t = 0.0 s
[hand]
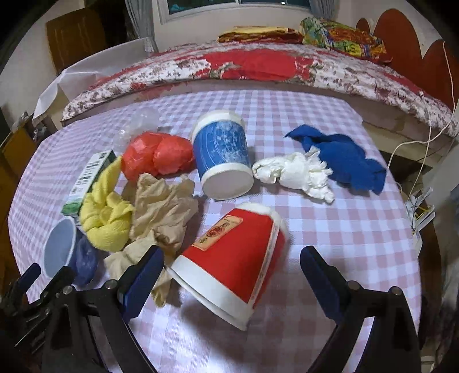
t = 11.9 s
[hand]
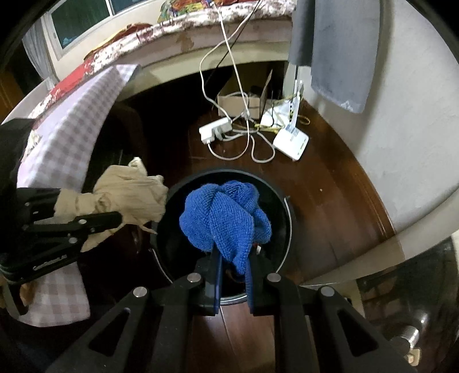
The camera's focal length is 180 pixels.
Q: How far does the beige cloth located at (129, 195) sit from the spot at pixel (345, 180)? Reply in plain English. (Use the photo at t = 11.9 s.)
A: They're about 65.2cm apart.
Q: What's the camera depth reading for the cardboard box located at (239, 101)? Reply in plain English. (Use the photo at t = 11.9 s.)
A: Maybe 67.8cm.
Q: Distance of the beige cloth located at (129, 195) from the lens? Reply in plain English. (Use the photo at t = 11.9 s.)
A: The beige cloth located at (129, 195) sits about 14.7cm away.
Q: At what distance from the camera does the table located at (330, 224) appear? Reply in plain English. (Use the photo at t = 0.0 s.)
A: Approximately 16.3cm.
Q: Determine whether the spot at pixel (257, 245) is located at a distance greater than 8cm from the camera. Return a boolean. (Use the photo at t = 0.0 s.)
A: true
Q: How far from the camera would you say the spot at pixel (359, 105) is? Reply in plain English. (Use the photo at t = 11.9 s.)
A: Depth: 25.7cm.
